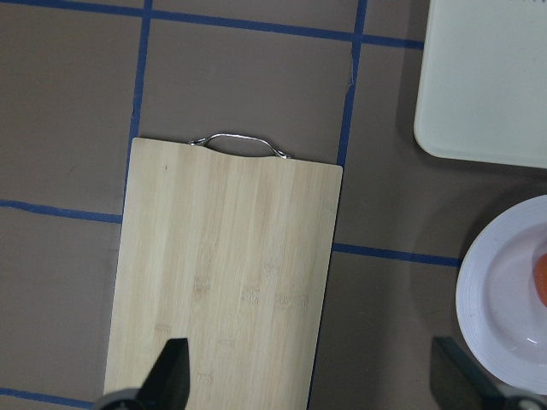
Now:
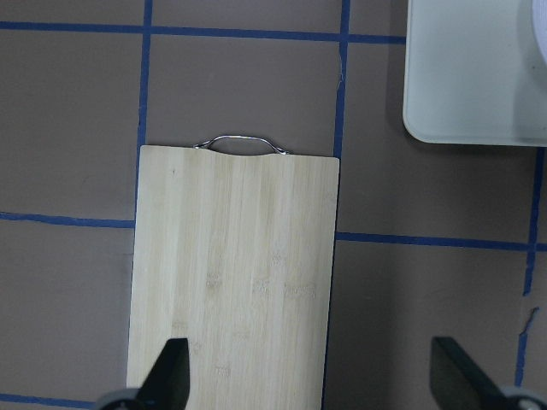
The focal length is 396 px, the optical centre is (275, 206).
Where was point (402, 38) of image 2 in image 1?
[420, 42]
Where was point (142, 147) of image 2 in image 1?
[134, 139]
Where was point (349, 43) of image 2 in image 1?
[363, 45]
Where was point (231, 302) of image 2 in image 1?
[218, 309]
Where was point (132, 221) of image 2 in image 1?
[119, 216]
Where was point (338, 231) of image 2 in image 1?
[335, 242]
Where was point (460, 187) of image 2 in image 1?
[466, 206]
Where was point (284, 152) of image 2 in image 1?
[284, 156]
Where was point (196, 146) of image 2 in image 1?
[191, 142]
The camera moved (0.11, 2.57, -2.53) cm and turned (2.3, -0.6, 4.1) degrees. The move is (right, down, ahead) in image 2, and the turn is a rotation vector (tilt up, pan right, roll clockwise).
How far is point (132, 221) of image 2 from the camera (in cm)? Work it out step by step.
Match in image 1: (119, 216)
Lens distortion: small
With the camera's turn undone = (119, 216) rotated by (-2.3, 0.6, -4.1) degrees = (125, 243)
Shift in y = 243 - 221 = 22 px
Pixels from centre = 243 - 206 = 37 px
Depth = (focal length * move down - pixels from centre * move ahead) / shift = (396 * 2.57 - 37 * (-2.53)) / 22 = (1017.72 - (-93.61)) / 22 = 1111.33 / 22 = 50.5 cm
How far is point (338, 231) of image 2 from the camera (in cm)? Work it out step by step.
Match in image 1: (335, 242)
Lens distortion: small
With the camera's turn undone = (335, 242) rotated by (-2.3, 0.6, -4.1) degrees = (343, 254)
Shift in y = 254 - 231 = 23 px
Pixels from centre = 254 - 206 = 48 px
Depth = (focal length * move down - pixels from centre * move ahead) / shift = (396 * 2.57 - 48 * (-2.53)) / 23 = (1017.72 - (-121.44)) / 23 = 1139.16 / 23 = 49.5 cm
